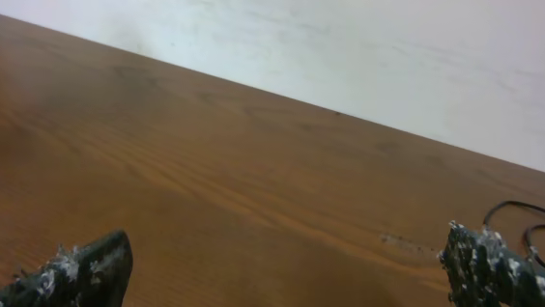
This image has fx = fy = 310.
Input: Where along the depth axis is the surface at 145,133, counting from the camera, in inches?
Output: 17.6 inches
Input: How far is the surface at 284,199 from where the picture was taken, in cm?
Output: 37.6 centimeters
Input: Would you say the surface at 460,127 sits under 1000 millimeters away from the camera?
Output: Yes
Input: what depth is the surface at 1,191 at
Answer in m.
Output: 0.322 meters
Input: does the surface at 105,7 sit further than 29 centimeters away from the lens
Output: Yes
